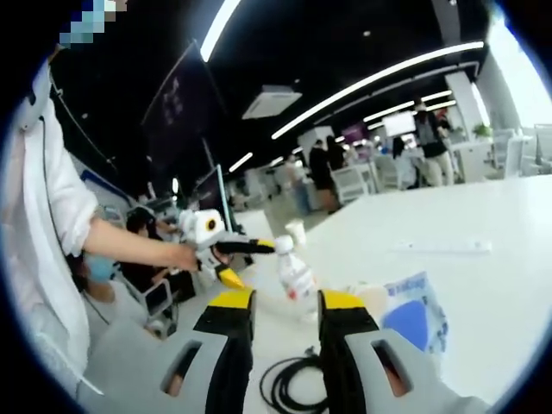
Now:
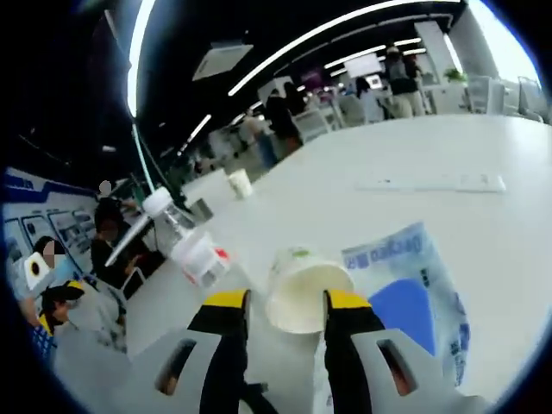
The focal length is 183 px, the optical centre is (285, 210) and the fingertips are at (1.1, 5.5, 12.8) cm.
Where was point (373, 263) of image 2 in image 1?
[397, 293]
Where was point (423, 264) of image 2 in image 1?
[424, 294]
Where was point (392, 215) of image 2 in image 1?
[410, 268]
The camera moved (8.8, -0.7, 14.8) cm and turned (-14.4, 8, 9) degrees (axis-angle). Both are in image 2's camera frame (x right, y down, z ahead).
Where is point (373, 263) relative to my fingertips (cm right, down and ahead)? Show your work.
Match in image 1: (397, 293)
Lens distortion: too large to triangulate
Depth ≈ 17.3 cm
Right of the camera ≈ 9.5 cm
Down from the camera ≈ 5.7 cm
From the fingertips = (right, down, depth) − fingertips = (9.5, 5.7, 17.3) − (1.1, 5.5, 12.8) = (8.4, 0.2, 4.5) cm
Between the fingers? no
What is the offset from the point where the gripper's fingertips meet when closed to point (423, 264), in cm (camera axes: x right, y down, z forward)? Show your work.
Match in image 1: (424, 294)
Lens distortion: too large to triangulate
Depth ≈ 13.3 cm
Right of the camera ≈ 13.2 cm
Down from the camera ≈ 5.2 cm
From the fingertips = (right, down, depth) − fingertips = (13.2, 5.2, 13.3) − (1.1, 5.5, 12.8) = (12.1, -0.3, 0.5) cm
Between the fingers? no
